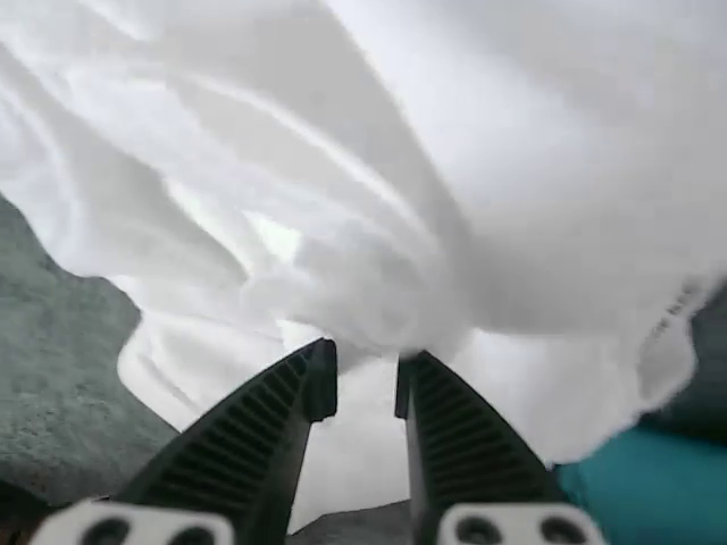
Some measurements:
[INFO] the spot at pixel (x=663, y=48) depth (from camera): 99 mm
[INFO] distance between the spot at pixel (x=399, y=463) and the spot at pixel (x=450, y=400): 92 mm
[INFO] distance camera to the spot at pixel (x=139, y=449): 203 mm
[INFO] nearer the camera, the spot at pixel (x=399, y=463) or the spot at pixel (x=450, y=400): The spot at pixel (x=450, y=400)
